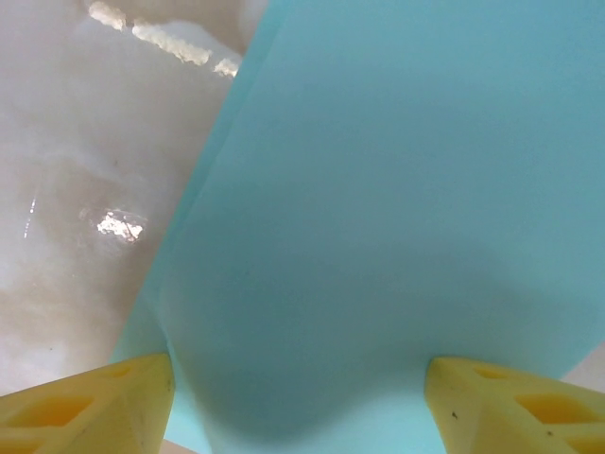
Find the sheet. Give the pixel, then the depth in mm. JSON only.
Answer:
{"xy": [397, 189], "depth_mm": 74}

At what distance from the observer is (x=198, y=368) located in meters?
0.091

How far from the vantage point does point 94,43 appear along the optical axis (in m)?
0.066

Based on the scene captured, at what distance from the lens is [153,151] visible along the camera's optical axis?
7.2 centimetres

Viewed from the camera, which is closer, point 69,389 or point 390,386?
point 69,389

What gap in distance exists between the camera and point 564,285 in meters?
0.080

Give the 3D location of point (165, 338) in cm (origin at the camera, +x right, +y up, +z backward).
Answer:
(-3.3, -2.6, -8.8)

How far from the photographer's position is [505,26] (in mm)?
63

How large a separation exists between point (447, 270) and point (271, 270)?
1.49 inches

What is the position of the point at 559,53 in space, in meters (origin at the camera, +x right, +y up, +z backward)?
(0.045, 0.031, -0.064)

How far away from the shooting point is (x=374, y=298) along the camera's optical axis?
3.25 inches

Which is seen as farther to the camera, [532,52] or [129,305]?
[129,305]

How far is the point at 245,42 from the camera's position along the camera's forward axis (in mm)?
65

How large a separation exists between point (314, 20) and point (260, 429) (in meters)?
0.097

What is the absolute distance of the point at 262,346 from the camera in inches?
3.48

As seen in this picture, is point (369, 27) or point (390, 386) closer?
point (369, 27)

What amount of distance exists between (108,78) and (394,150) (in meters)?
0.055

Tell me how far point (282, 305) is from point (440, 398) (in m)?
0.046
